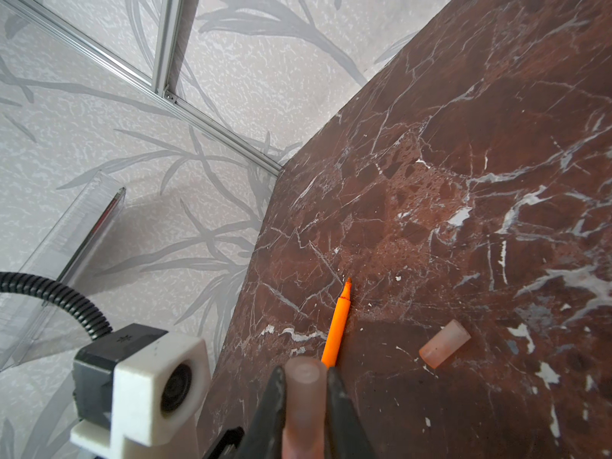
The real-world distance between the point at [292, 26] and the point at [494, 113] is approximately 440 mm.
The point at [241, 241] appears at a camera distance of 761 mm.
The point at [178, 227] and the point at [366, 228] are 532 mm apart.
Of the point at [178, 227] and the point at [292, 26], the shallower in depth is the point at [292, 26].
Of the point at [366, 228] and the point at [189, 90], the one sitting further away is the point at [189, 90].
In camera coordinates, the point at [76, 240] has a depth of 462 mm.
Measured from the camera, the point at [494, 113] is 255 mm away.
The actual distance between the point at [241, 241] and the point at [76, 240] is close to 376 mm.
